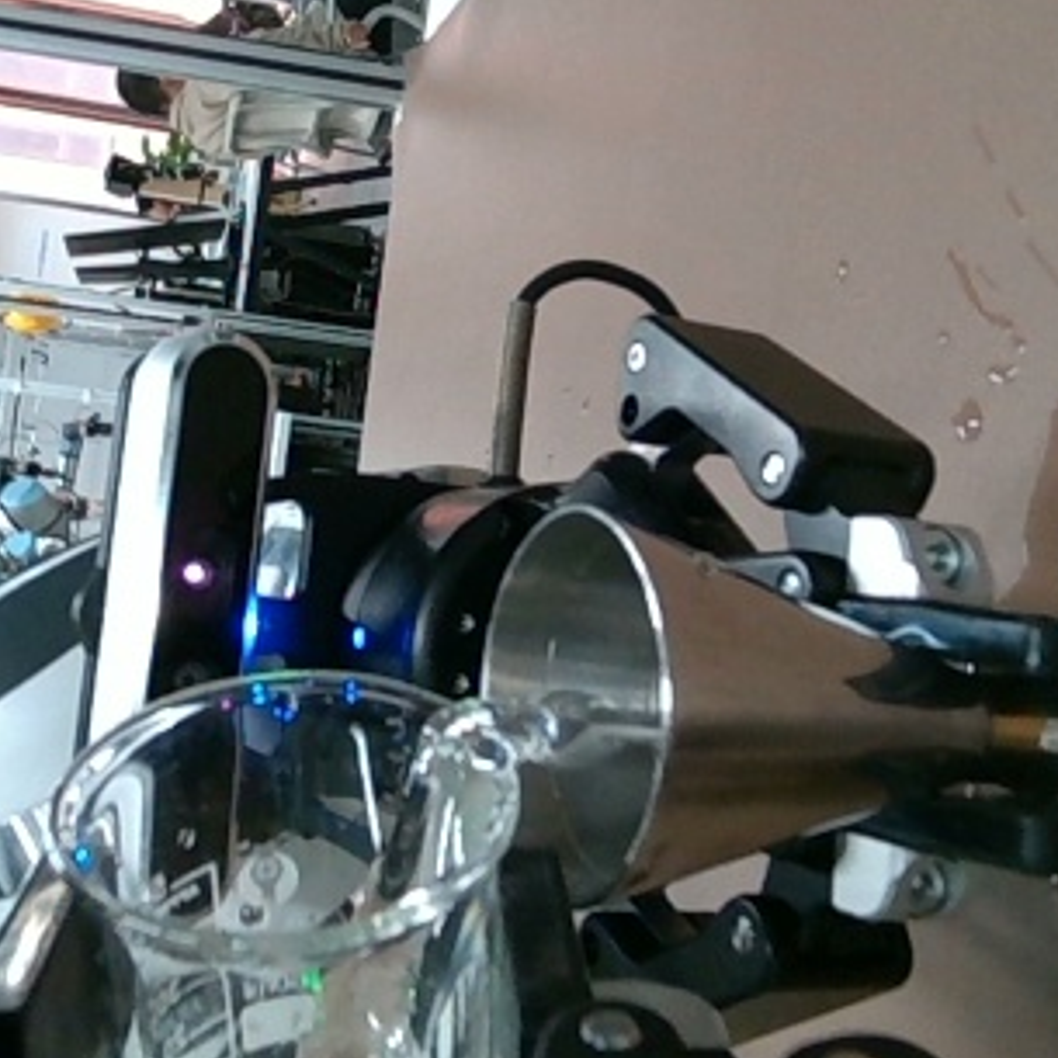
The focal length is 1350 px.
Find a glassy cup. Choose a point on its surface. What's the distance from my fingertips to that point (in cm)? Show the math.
Where the fingertips would meet: pixel (301, 907), depth ~ 16.4 cm
Glassy cup: pixel (286, 844), depth ~ 16.6 cm
Forward = object depth - fingertip depth = 16.6 - 16.4 = 0.2 cm
Right of the fingertips ~ -0.2 cm
Down from the fingertips ~ -0.7 cm
Straight-line distance = sqrt(forward**2 + right**2 + down**2) = sqrt(0.2**2 + (-0.2)**2 + (-0.7)**2) = 0.8 cm
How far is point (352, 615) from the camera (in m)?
0.30
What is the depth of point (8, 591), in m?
0.38
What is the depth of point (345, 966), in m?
0.13
